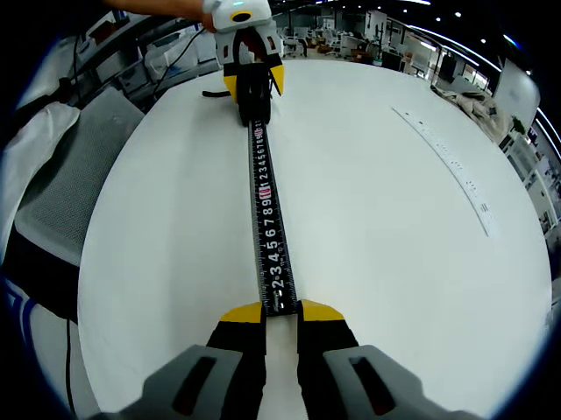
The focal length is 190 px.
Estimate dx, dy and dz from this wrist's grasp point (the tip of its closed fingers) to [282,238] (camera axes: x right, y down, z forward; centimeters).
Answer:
(-0.5, -4.5, 1.3)

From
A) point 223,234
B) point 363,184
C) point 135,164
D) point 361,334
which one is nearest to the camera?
point 361,334

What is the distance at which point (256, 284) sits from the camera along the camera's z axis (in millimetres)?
135

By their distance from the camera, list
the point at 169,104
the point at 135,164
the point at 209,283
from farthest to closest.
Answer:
1. the point at 169,104
2. the point at 135,164
3. the point at 209,283

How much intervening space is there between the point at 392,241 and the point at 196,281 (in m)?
0.175

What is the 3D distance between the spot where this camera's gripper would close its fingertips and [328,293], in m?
0.030

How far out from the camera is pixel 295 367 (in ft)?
0.330

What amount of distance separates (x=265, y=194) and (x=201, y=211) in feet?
0.223

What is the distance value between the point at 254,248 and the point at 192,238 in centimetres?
6.2

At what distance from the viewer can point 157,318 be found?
11.7cm

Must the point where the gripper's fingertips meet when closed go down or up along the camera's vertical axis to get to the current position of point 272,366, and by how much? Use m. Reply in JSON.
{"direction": "down", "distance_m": 0.047}

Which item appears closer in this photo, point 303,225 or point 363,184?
point 303,225

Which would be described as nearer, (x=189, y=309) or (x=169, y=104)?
(x=189, y=309)

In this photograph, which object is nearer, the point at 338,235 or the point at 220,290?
the point at 220,290

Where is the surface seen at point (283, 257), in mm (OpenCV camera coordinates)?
(0, 29, 129)

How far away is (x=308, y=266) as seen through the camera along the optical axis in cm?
14.1

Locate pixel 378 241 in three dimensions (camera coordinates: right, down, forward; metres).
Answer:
(0.083, 0.023, 0.148)

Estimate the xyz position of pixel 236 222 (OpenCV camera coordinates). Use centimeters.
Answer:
(-4.3, 0.6, 16.3)

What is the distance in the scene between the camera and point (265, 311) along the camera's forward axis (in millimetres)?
102

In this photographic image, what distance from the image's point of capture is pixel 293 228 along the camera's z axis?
0.158 meters

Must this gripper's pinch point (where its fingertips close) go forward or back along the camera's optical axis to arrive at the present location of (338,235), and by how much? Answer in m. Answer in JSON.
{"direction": "forward", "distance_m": 0.028}

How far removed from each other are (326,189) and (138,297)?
0.217 m

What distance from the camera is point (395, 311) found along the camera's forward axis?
11.6 cm

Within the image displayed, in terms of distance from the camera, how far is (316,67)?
0.430 metres

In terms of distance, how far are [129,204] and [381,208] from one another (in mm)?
304

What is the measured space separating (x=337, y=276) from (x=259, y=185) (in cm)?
10.5

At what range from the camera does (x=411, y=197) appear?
171 millimetres
